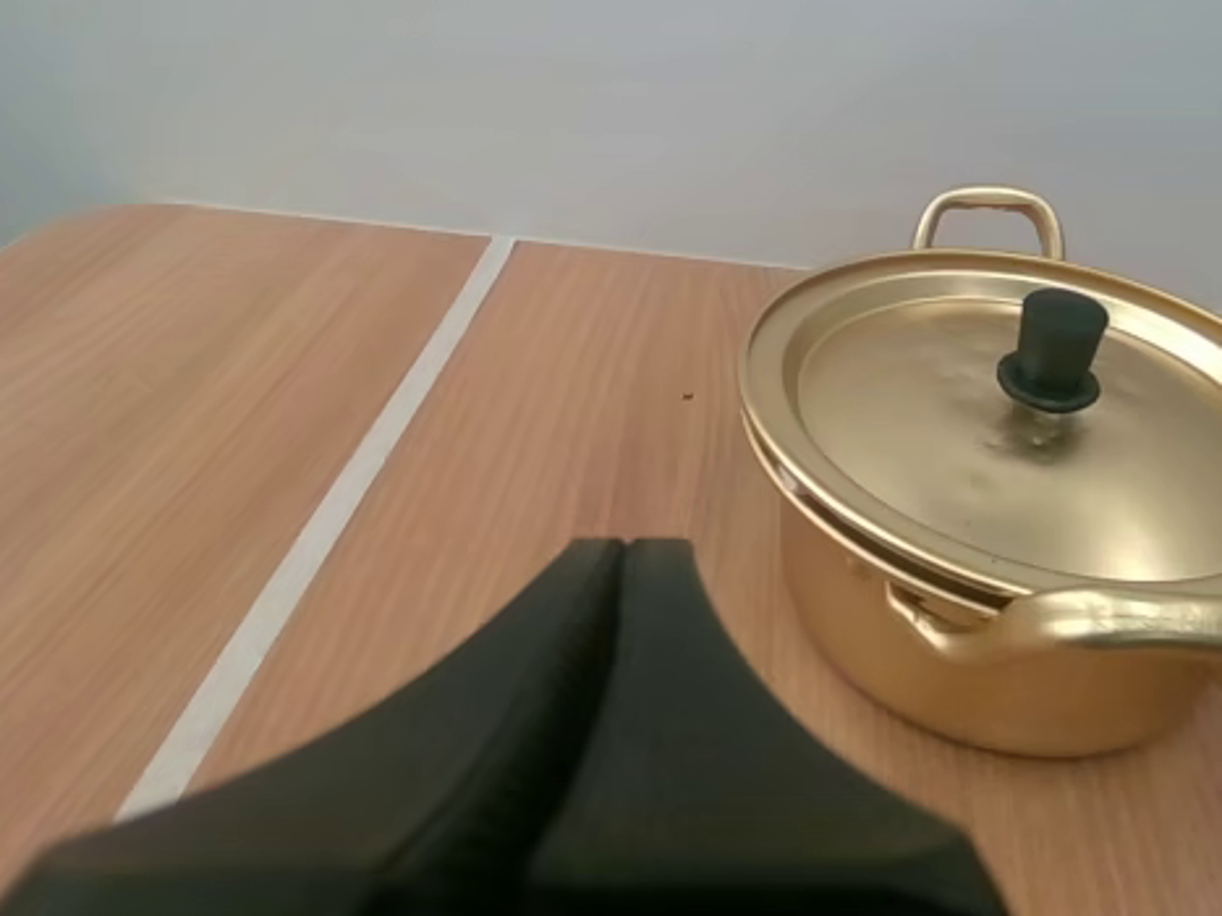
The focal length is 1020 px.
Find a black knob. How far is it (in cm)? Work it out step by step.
Location: (1053, 349)
Edges: (1043, 412), (1061, 288)
Size in pixels = √((1061 - 1043)² + (412 - 288)²) = 125 px
True size ≈ 3.4 cm
Distance from the camera = focal length · true size / size in pixels = 1020 · 3.4 / 125 = 27.7 cm
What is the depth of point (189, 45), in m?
0.469
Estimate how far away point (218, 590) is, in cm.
29.5
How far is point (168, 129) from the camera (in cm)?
49.4
